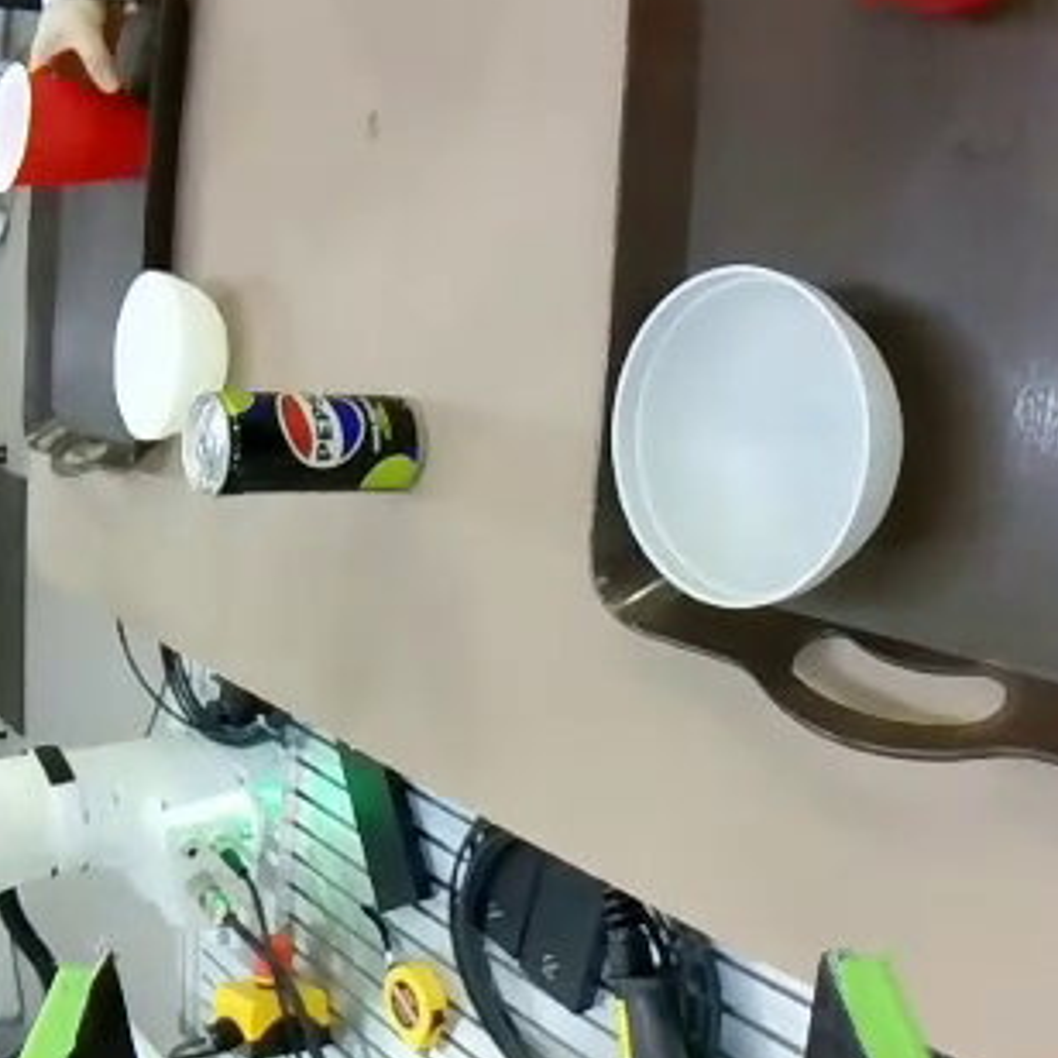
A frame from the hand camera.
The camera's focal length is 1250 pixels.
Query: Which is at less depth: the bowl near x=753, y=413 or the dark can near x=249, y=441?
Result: That would be the bowl.
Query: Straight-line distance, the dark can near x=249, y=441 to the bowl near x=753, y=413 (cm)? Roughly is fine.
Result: Somewhere around 24cm.
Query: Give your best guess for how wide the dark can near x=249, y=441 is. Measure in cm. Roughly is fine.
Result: Probably around 5cm.
